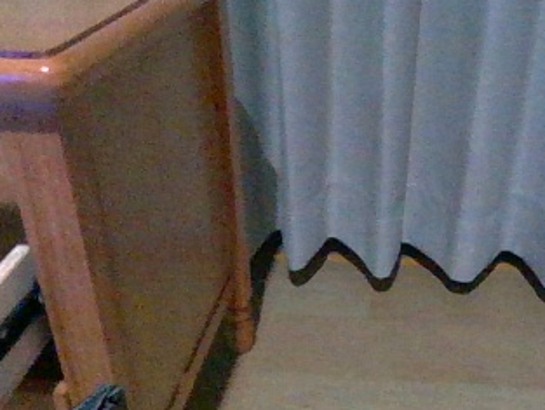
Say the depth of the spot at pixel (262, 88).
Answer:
The camera is 96.4 centimetres from the spot at pixel (262, 88).
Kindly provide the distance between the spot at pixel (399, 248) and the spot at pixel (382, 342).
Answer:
16.2 centimetres
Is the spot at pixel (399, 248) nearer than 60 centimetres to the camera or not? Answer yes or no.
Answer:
no
